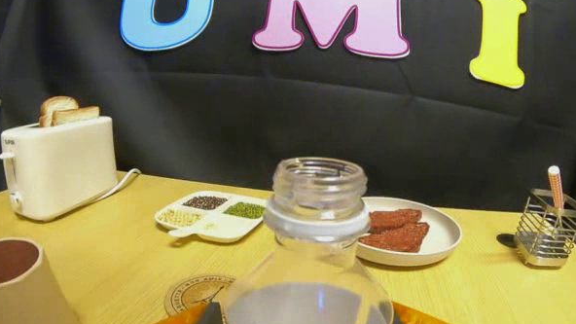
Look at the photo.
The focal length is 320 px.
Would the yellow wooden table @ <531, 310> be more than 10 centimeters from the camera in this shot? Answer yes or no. Yes.
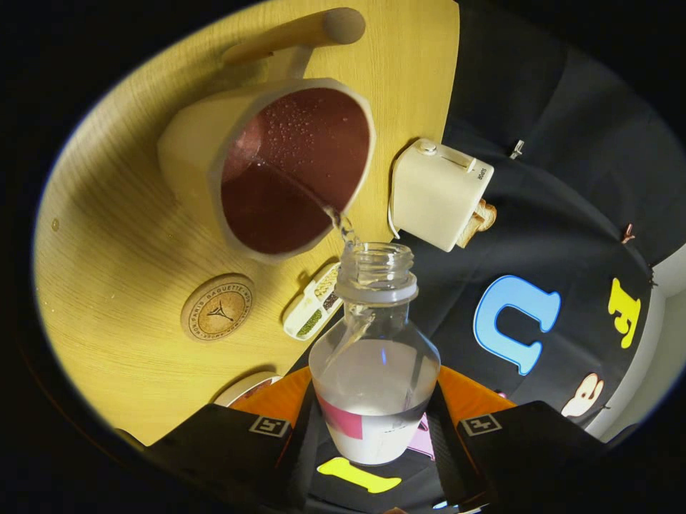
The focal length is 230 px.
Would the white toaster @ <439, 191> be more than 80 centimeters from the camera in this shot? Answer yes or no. No.
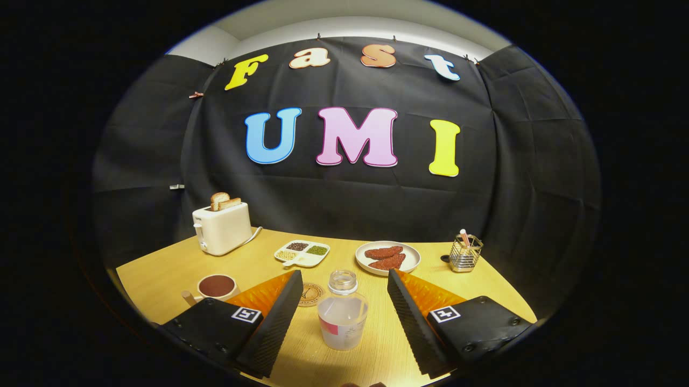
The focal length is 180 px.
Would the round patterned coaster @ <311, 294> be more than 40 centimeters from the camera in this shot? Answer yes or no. No.
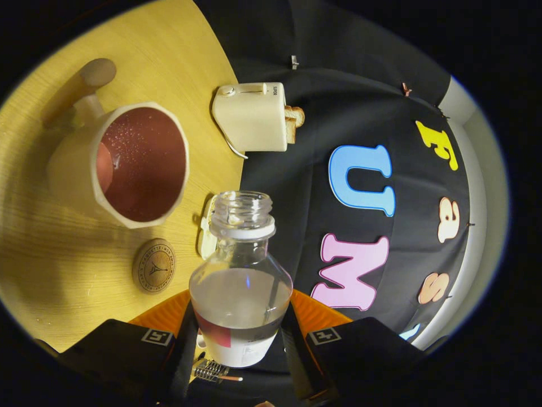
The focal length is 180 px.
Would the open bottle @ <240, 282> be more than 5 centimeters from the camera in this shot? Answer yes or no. Yes.
